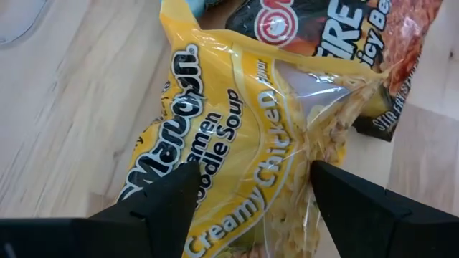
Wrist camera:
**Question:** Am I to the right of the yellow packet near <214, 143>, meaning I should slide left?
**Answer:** yep

